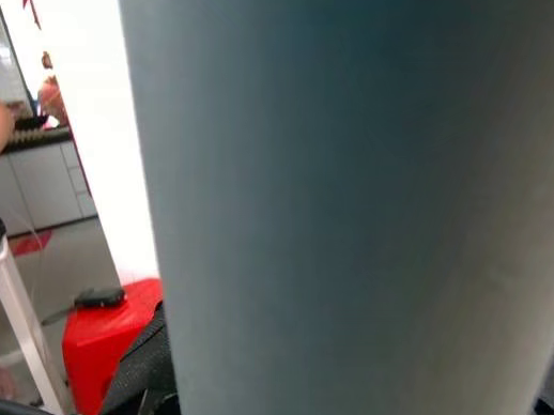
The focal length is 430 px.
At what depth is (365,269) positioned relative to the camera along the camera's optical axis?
0.144ft

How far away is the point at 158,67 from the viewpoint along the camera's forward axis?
0.043 m

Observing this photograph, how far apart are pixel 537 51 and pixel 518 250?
0.78 inches

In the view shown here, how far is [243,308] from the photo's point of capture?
0.049 metres

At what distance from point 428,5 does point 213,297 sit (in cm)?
3.7

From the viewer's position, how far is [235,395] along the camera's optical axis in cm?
5.6

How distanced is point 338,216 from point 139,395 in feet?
0.151

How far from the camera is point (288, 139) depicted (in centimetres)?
4.0

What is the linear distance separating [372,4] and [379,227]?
0.020 metres

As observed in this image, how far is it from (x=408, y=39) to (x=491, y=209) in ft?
0.061

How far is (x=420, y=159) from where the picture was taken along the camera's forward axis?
4.0 cm

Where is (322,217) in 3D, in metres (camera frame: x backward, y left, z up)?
(-0.042, -0.004, -0.001)

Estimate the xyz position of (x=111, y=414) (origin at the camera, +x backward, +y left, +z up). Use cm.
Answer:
(-6.4, 2.5, -3.1)

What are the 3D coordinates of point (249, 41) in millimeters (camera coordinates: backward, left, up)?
(-37, 2, 14)

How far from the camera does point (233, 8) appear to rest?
3.7 cm

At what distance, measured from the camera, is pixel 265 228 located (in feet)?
0.143

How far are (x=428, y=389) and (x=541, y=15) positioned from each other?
0.042 meters

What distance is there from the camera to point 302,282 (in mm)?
45
